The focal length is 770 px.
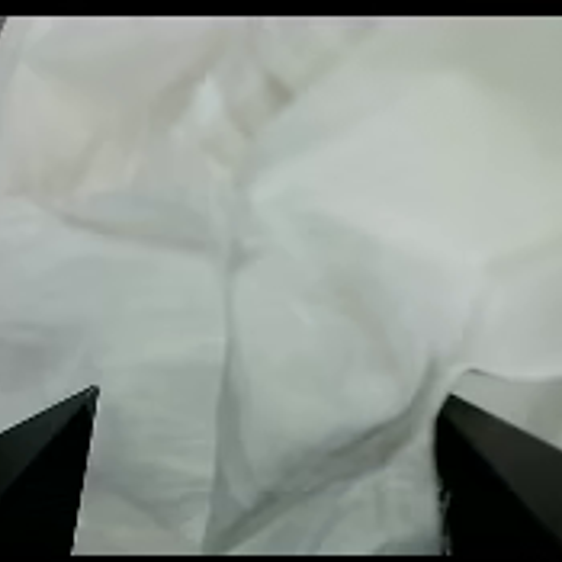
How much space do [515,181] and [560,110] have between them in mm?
29

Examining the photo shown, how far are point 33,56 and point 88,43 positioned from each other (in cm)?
2.4

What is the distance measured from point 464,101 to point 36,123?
0.547 ft

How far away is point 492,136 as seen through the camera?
28.8cm

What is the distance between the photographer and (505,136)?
0.287 meters

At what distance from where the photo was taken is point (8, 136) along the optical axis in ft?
1.013

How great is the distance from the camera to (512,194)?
287 millimetres

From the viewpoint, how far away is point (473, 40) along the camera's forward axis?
0.286m

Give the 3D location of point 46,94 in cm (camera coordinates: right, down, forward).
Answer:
(-9.5, -7.6, 30.9)

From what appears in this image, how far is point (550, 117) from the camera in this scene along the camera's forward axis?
285 mm

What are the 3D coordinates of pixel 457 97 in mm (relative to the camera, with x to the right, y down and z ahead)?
(65, -67, 289)

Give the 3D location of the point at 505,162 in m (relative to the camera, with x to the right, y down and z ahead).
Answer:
(0.081, -0.043, 0.287)

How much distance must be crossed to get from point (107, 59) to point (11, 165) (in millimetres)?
58

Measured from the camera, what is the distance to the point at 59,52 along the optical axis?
1.004 feet

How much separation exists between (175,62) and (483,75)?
0.381ft

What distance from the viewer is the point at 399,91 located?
292 millimetres

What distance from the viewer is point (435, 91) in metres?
0.290
